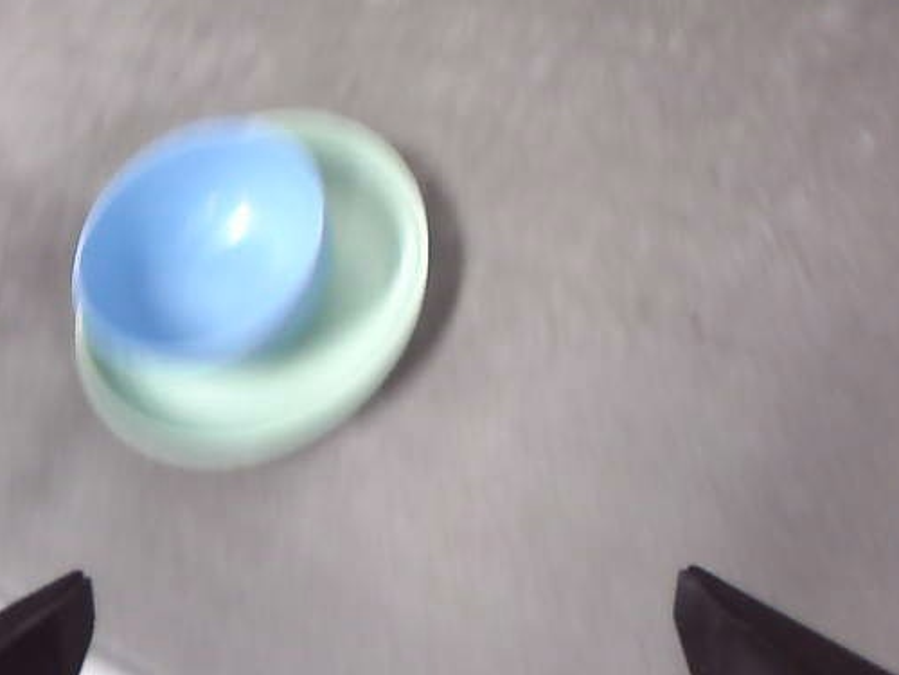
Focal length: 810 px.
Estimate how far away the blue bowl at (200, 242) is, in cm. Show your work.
Real span ≈ 12.6 cm
Opposite edges: (80, 240), (320, 240)
Span in pixels = 320 − 80 = 240 px
Depth = focal length × real span ÷ span in pixels = 810 × 12.6 ÷ 240 = 42.5 cm
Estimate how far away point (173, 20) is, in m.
0.55
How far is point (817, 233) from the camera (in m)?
0.37
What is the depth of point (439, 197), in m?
0.43
